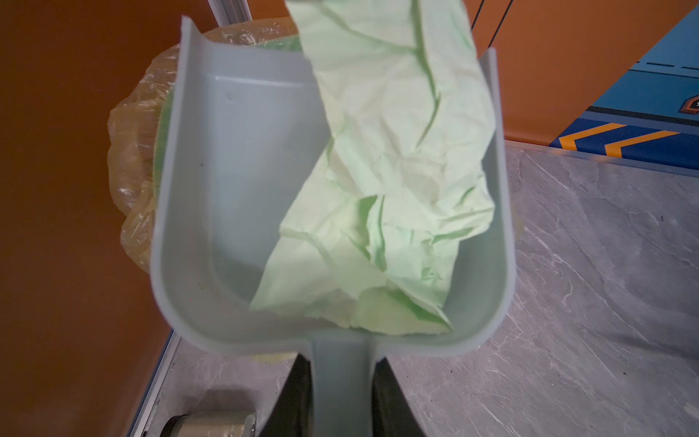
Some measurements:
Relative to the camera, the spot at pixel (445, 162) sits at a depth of 7.5 centimeters.
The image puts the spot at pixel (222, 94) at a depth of 11.1 centimeters.
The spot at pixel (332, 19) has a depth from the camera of 7.0 centimeters.
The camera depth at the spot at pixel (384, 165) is 7.3 centimeters.
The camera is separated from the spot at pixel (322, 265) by 9.7 centimeters.
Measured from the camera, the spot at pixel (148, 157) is 18.2 centimeters away.
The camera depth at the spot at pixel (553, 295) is 38.1 centimeters.
